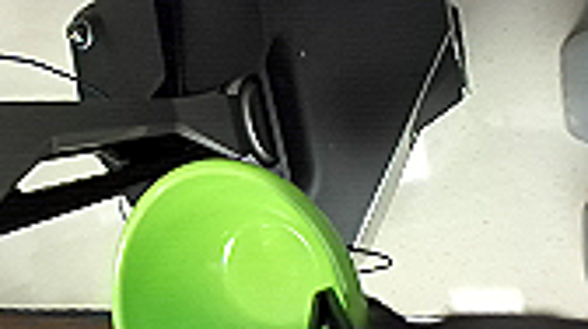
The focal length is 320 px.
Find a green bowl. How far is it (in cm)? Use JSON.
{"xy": [232, 253], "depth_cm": 18.0}
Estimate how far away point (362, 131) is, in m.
0.398
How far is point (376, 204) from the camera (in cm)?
40.2
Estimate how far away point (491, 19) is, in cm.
58.9
